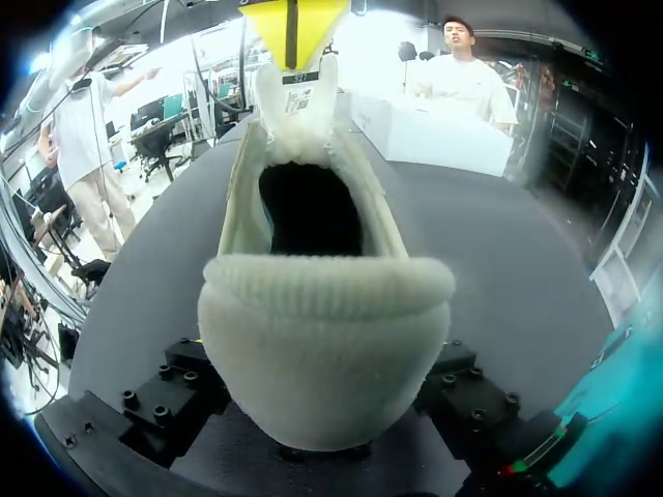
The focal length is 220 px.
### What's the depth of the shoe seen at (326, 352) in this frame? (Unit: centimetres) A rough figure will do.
It's about 4 centimetres away.

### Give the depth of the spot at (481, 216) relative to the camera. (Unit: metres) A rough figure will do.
It's about 0.23 metres away.

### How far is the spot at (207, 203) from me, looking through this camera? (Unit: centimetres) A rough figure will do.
Approximately 26 centimetres.

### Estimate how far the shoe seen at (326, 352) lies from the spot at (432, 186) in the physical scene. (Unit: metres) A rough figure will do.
It comes to 0.31 metres.

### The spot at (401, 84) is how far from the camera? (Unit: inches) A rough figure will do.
The camera is 124 inches from the spot at (401, 84).

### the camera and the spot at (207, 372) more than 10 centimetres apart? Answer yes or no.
No.

